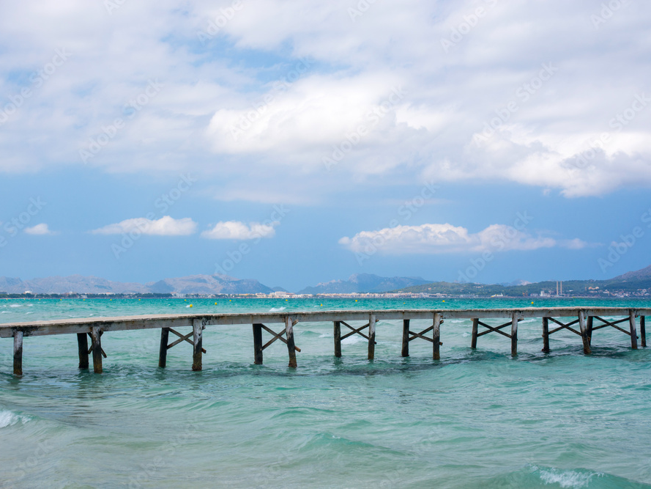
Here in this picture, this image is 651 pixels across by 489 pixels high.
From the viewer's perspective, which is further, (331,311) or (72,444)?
(331,311)

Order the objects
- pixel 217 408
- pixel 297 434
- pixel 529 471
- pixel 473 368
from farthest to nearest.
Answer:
pixel 473 368 > pixel 217 408 > pixel 297 434 > pixel 529 471

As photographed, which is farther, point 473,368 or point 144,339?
point 144,339

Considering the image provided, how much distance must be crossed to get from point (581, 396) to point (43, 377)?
1799 cm

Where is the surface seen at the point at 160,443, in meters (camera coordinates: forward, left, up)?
(10.88, 3.30, -3.99)

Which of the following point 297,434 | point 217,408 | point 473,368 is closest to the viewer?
point 297,434

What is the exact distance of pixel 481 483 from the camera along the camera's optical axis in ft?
29.5

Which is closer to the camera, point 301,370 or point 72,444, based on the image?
point 72,444

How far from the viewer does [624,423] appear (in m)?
13.2

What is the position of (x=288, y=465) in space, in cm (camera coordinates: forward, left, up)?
(988, 66, -399)

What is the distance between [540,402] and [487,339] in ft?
75.3

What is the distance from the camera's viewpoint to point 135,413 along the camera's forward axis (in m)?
13.6

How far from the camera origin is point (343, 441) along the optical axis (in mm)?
10930

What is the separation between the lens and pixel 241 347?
3215cm

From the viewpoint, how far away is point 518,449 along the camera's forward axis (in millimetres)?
10901

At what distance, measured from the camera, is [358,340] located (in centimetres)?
3530

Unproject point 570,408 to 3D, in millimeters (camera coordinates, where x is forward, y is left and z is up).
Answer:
(14787, -6556, -4394)

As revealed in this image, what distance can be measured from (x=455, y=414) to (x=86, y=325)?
40.8 feet

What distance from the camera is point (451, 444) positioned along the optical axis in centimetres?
1124

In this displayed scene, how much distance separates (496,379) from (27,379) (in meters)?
16.5

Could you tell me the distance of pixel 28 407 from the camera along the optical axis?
14.0 m

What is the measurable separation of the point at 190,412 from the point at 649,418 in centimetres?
1151

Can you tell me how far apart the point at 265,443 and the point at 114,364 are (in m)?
15.0
